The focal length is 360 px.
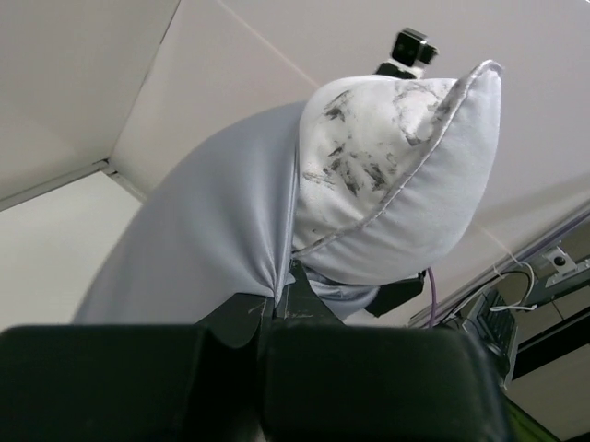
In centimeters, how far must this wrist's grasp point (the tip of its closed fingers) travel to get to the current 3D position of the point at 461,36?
76.7

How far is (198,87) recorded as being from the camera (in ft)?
3.026

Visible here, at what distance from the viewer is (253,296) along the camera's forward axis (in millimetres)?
99

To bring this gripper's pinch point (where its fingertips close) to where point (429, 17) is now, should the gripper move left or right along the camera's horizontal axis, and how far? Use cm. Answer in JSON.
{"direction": "right", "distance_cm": 27.4}

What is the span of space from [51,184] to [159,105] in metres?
0.336

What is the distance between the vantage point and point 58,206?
85.5 cm

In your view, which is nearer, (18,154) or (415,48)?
(415,48)

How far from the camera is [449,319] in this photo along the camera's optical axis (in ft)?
3.205

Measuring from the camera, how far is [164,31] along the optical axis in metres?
0.875

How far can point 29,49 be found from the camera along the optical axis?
1.890 ft

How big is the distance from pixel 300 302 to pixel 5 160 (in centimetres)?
84.9

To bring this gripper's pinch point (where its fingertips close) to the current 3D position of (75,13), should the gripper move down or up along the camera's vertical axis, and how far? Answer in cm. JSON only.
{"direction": "up", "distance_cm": 37.6}

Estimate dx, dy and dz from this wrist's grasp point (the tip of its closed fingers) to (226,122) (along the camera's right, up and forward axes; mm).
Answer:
(-173, 282, 796)

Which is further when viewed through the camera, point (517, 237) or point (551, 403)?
point (551, 403)

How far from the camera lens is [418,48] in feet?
1.691

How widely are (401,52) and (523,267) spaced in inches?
24.54

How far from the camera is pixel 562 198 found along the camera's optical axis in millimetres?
797

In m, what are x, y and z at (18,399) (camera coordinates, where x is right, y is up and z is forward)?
(-0.023, -0.015, 0.030)

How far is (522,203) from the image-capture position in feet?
2.707

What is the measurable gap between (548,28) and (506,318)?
801 mm

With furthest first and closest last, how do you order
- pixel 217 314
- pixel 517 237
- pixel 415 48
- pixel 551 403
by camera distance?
pixel 551 403 > pixel 517 237 > pixel 415 48 > pixel 217 314

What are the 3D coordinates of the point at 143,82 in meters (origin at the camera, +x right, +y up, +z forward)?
(-0.402, 0.377, 0.954)

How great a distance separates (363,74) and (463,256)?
1.683 ft

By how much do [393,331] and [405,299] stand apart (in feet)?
2.254

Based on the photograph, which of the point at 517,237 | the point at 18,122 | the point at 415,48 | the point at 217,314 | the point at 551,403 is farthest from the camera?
the point at 551,403

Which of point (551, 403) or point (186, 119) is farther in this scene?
point (551, 403)

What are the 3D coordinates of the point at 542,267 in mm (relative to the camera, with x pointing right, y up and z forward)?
(582, -101, 843)
